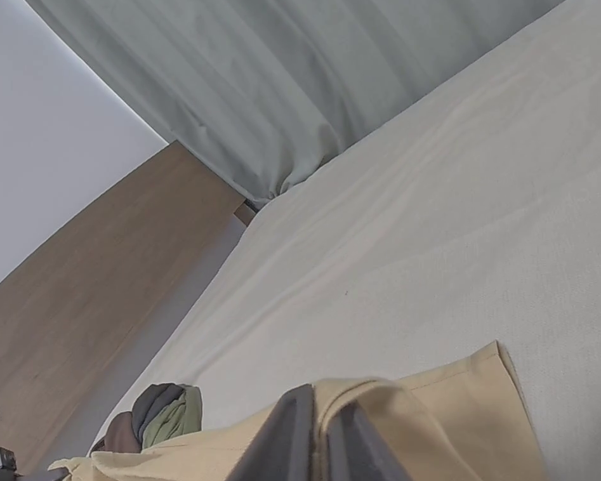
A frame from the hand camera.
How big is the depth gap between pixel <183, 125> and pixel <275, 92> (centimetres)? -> 22.4
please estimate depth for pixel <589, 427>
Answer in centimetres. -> 11.4
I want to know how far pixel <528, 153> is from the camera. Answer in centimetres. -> 30.3
